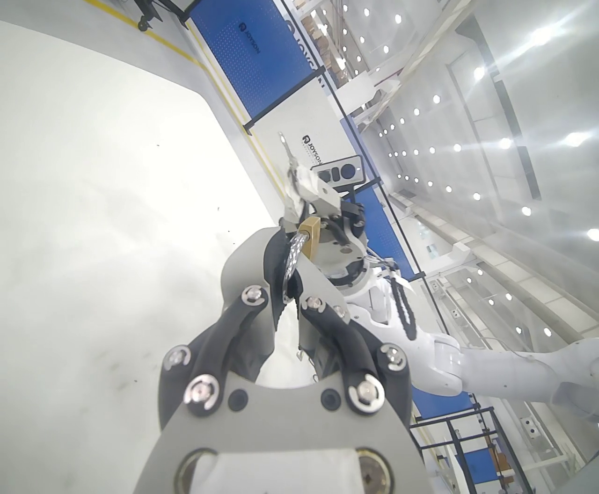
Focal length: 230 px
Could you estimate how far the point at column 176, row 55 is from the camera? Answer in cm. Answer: 206.7 cm
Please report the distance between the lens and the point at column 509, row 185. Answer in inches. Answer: 156.7 in
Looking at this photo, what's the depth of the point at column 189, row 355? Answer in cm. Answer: 7.3 cm
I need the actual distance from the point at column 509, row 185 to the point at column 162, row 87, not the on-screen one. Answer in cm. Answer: 573.5 cm
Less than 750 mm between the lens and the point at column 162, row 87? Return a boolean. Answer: true
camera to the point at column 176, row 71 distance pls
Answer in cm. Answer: 192.7 cm
